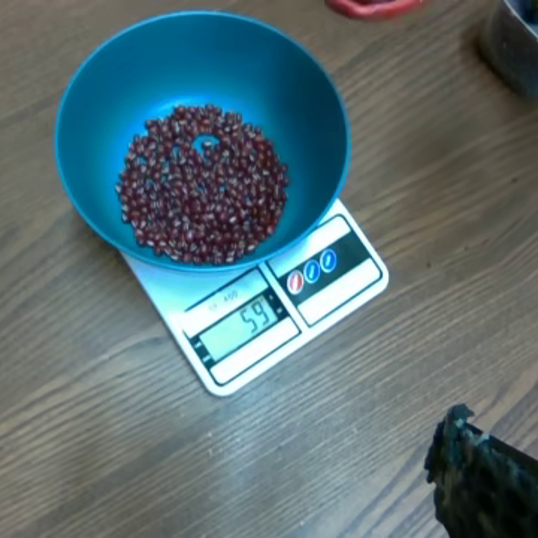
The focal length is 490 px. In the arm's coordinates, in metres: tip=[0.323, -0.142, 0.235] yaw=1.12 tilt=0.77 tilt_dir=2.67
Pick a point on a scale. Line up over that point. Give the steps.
Scale: pixel (334, 305)
Going straight down, the gripper lands at: (196, 433)
Gap right in the image: about 0.094 m
Gap up in the image: about 0.086 m
Image right, in the arm's axes = (cos(yaw), sin(yaw)) = (cos(1.12), sin(1.12)) = (0.436, 0.900)
Image up, in the arm's axes = (-sin(yaw), cos(yaw)) = (-0.900, 0.436)
Move = gap right * image right + gap up * image up = 0.094 * (0.436, 0.900) + 0.086 * (-0.900, 0.436) = (-0.036, 0.122) m
Target = tip + move = (0.323, -0.142) + (-0.036, 0.122) = (0.287, -0.020) m
Length of the move = sqrt((-0.036)^2 + 0.122^2) = 0.127 m
Lined up already (within 0.02 m)? 0.127 >= 0.02, so no
